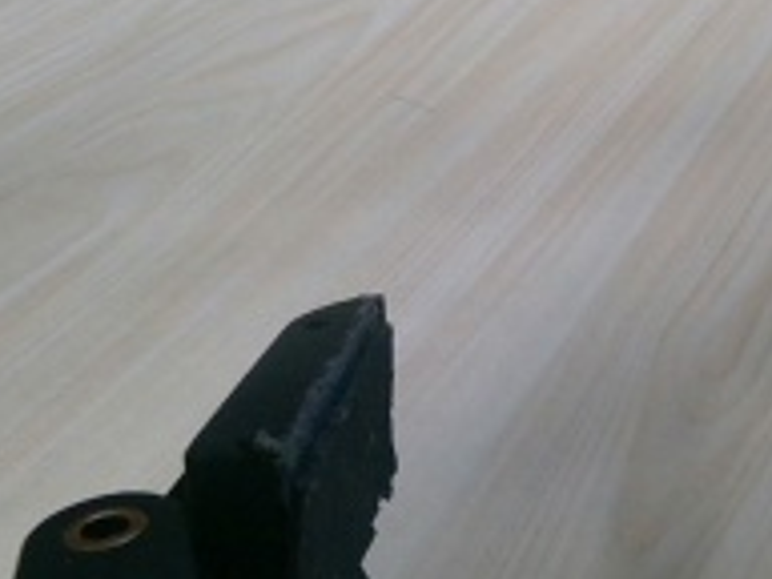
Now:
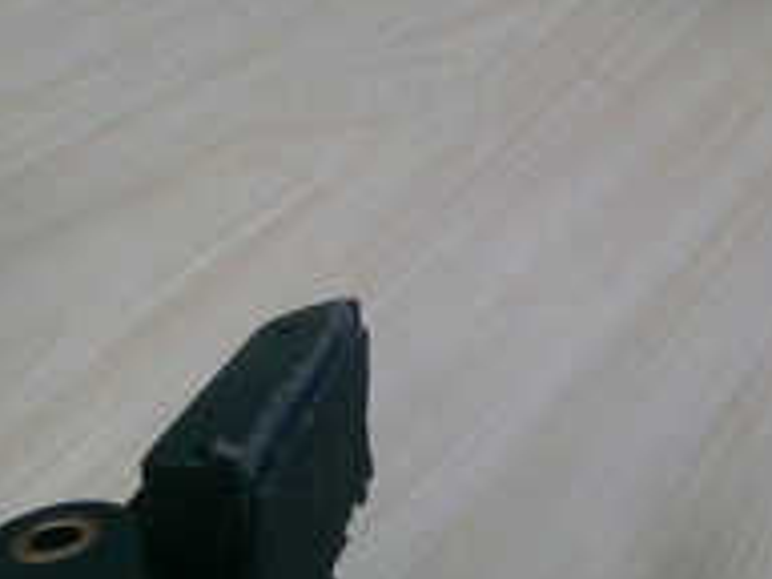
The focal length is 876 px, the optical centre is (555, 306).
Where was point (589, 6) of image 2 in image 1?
[401, 30]
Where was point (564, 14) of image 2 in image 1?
[376, 39]
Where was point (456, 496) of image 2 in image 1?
hidden
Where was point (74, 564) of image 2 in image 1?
on the gripper
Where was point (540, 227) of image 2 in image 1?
[337, 253]
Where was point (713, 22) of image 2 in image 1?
[525, 39]
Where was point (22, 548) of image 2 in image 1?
on the gripper
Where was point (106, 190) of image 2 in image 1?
out of view
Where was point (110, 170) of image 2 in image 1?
out of view
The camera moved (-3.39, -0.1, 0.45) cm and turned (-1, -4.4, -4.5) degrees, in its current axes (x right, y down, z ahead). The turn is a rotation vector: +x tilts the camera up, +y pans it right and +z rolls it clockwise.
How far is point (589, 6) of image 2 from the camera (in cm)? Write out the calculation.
Same point in image 1: (401, 30)
Lens distortion: small
With the camera's turn undone = (401, 30) rotated by (1, 4.4, 4.5) degrees = (491, 7)
Parallax in x = 491 - 589 = -98 px
Pixels from centre = 491 - 555 = -64 px
Depth = (focal length * move right - pixels from centre * move ahead) / parallax = (876 * (-3.39) - (-64) * 0.45) / (-98) = (-2969.64 - (-28.8)) / (-98) = -2940.84 / (-98) = 30.0 cm
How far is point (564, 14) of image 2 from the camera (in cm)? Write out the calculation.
Same point in image 1: (376, 39)
Lens distortion: small
With the camera's turn undone = (376, 39) rotated by (1, 4.4, 4.5) degrees = (466, 15)
Parallax in x = 466 - 564 = -98 px
Pixels from centre = 466 - 555 = -89 px
Depth = (focal length * move right - pixels from centre * move ahead) / parallax = (876 * (-3.39) - (-89) * 0.45) / (-98) = (-2969.64 - (-40.05)) / (-98) = -2929.59 / (-98) = 29.9 cm
